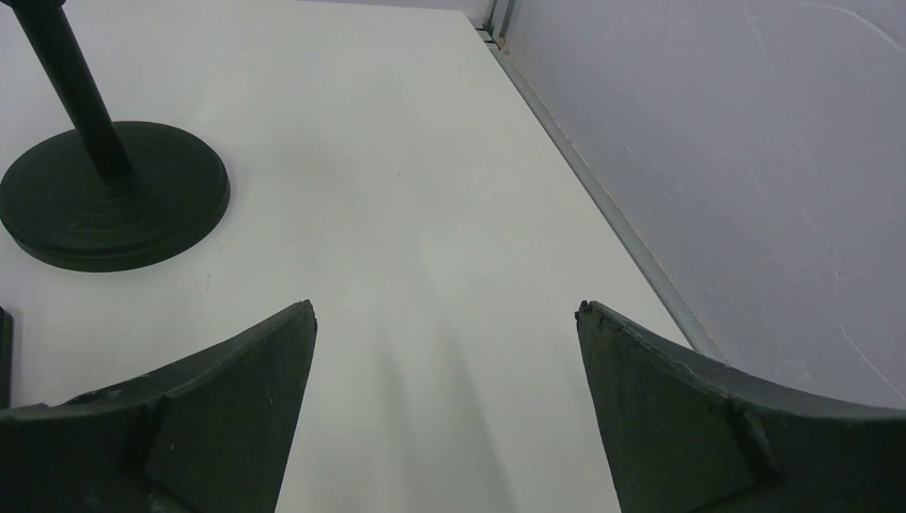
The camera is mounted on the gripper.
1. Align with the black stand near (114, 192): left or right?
left
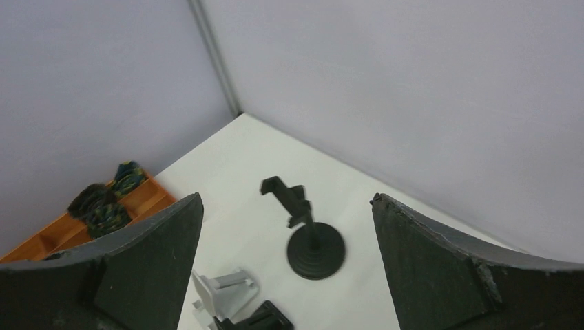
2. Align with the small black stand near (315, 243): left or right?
right
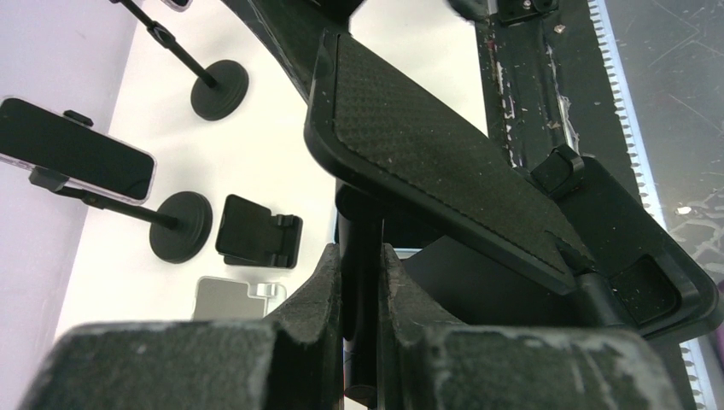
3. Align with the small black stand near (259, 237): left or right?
left
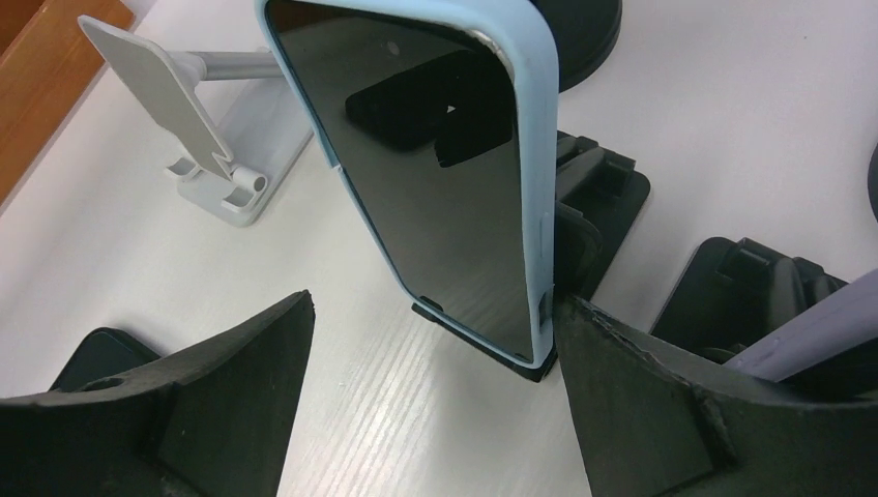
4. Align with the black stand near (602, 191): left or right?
right
